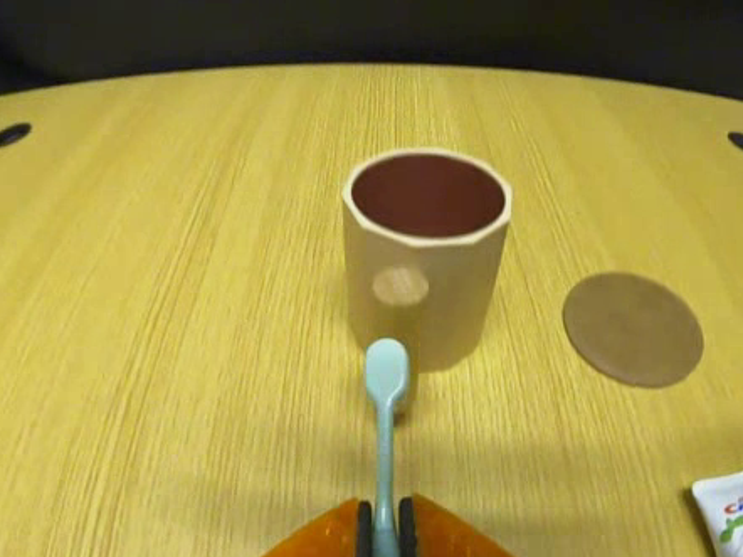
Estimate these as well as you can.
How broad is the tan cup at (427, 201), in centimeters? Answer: 5.7 cm
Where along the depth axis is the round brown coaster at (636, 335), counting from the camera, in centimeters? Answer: 25.5 cm
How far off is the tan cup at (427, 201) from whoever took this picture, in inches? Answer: 9.1 in
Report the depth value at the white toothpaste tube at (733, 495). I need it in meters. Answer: 0.173 m
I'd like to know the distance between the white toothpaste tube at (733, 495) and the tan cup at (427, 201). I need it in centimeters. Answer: 19.6 cm
